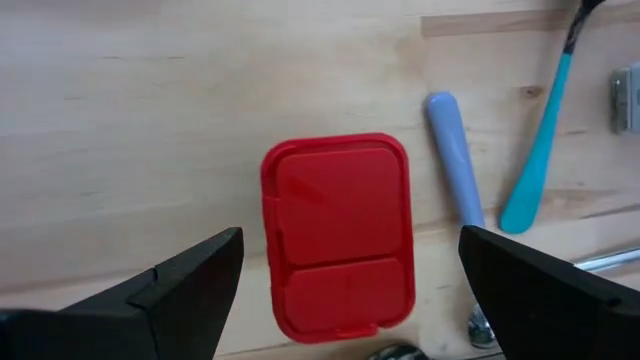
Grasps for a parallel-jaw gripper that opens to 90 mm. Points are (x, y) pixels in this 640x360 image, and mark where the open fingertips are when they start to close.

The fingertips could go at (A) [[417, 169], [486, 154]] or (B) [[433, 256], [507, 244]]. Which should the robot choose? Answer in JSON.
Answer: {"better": "A", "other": "misses"}

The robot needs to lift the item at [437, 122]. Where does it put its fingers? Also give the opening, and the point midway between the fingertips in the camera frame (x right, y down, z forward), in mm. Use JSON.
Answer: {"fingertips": [[423, 167], [481, 151]], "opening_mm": 38, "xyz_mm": [76, -14, 189]}

